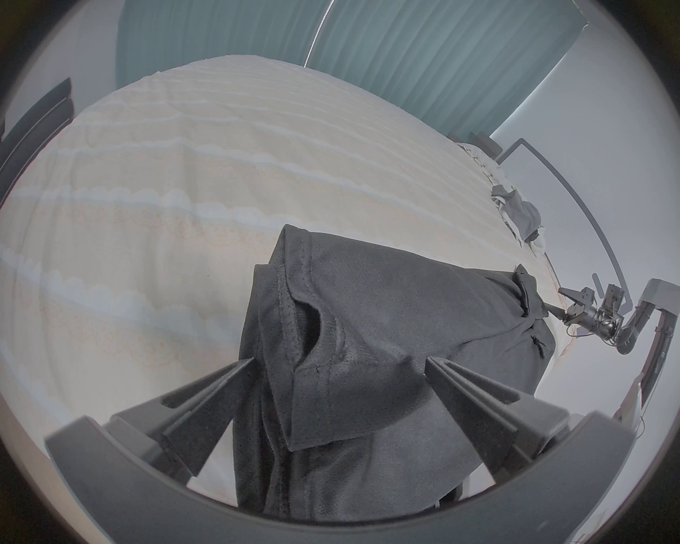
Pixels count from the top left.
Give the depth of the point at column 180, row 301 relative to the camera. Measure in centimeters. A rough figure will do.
8 cm
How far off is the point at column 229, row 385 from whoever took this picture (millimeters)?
63 mm
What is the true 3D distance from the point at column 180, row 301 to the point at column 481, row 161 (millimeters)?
1568 mm
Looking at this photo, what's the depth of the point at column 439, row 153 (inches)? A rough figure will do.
20 in
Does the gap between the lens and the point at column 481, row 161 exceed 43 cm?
yes
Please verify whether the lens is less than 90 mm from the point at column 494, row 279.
no
